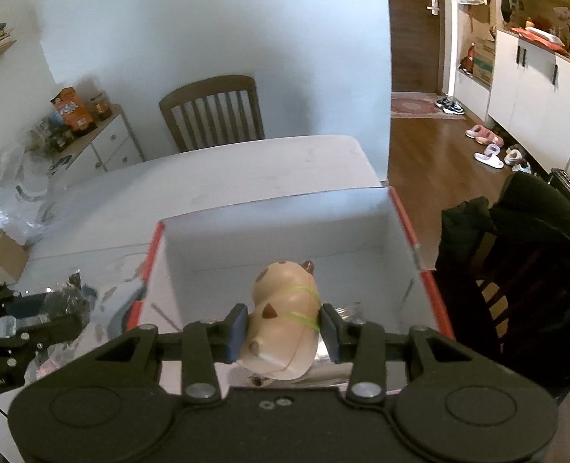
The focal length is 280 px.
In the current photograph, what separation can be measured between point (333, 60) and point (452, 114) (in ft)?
5.916

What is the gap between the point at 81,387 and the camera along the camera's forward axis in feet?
0.146

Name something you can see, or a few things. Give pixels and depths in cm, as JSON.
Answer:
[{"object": "open box", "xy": [283, 228], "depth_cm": 33.6}, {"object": "beige capybara toy", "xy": [283, 318], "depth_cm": 12.4}, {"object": "dark jacket", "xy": [517, 265], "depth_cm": 47.7}, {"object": "wooden chair", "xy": [213, 111], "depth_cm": 119.0}]

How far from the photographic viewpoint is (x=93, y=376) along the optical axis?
0.163 feet

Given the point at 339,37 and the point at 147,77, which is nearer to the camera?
the point at 339,37

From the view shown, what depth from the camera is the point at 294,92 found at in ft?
3.740

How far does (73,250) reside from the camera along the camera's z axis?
1.598 feet

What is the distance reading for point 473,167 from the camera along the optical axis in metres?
1.611

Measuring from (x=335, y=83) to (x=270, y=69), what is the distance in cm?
29.2

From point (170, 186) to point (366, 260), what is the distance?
43.1cm

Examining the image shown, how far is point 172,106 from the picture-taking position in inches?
43.58

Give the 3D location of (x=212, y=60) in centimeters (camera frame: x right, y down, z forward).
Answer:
(-31.1, -73.6, 101.7)

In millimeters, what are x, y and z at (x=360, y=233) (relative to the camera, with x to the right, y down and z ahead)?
(94, 3, 343)

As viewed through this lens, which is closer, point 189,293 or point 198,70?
point 189,293

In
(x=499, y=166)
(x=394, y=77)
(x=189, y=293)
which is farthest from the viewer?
(x=394, y=77)

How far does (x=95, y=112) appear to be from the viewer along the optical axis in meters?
1.031

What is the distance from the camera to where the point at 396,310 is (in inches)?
11.89

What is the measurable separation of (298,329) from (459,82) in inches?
119.26
